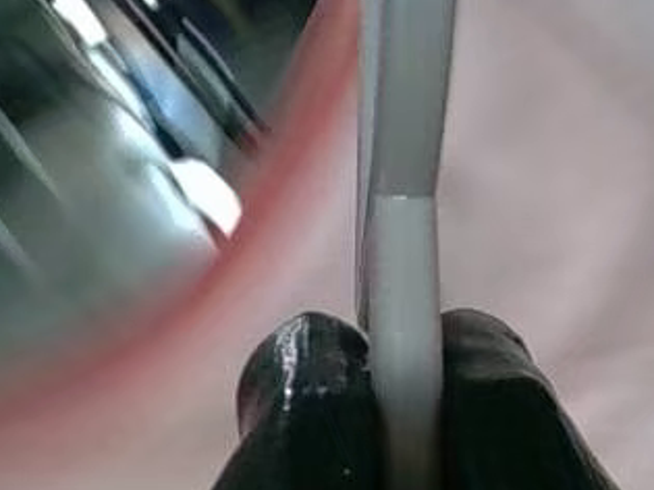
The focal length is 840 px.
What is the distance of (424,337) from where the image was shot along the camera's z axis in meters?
0.076

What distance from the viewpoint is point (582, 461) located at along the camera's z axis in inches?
2.67

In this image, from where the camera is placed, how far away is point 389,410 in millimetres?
73

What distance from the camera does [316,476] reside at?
0.208 feet

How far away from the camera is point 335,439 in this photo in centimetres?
6.7

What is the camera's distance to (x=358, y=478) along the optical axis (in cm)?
6.4

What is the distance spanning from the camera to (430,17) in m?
0.079

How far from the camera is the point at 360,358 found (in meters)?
0.078

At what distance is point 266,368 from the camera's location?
81 mm
